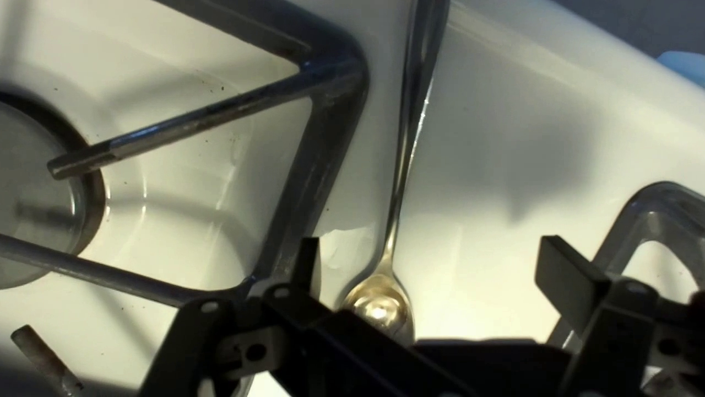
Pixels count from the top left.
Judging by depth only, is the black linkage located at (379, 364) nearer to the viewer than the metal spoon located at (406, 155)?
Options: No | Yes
Yes
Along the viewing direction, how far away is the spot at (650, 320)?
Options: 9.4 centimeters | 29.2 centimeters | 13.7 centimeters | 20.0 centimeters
9.4 centimeters
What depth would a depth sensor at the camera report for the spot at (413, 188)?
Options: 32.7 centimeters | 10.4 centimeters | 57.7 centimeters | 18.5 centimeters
18.5 centimeters
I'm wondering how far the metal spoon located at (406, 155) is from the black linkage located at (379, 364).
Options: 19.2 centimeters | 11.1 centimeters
11.1 centimeters
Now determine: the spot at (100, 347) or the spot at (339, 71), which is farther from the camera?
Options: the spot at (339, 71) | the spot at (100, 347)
the spot at (100, 347)
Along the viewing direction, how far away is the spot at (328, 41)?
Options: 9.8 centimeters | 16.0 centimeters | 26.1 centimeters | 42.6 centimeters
16.0 centimeters
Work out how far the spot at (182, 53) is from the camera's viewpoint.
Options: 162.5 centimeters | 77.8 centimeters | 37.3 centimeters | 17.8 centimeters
17.8 centimeters
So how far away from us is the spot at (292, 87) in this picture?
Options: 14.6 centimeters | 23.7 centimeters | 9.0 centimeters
14.6 centimeters
